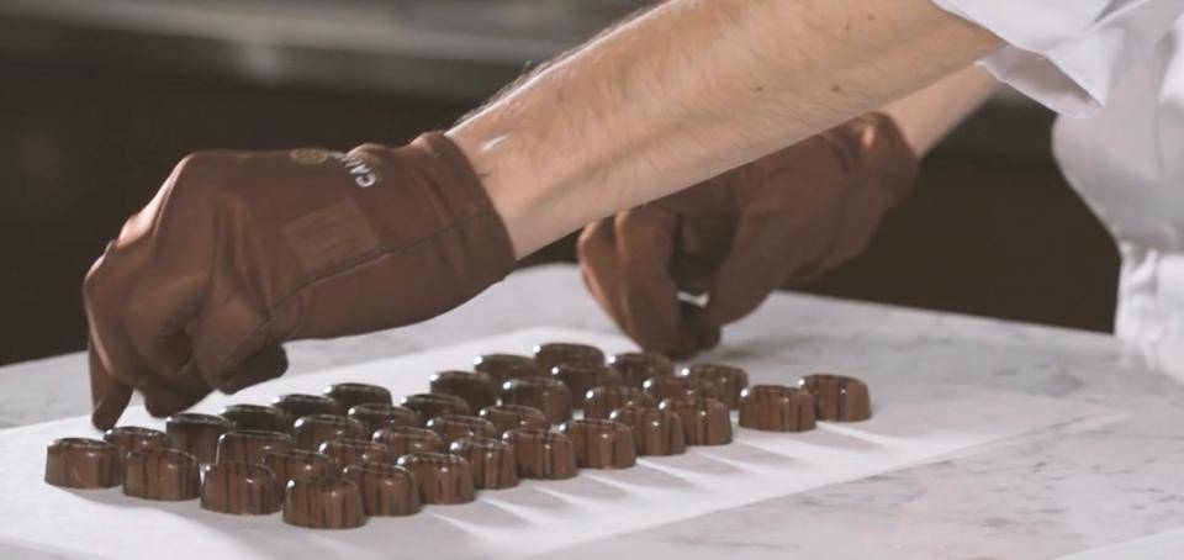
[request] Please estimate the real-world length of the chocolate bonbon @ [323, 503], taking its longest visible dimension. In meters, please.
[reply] 0.03 m
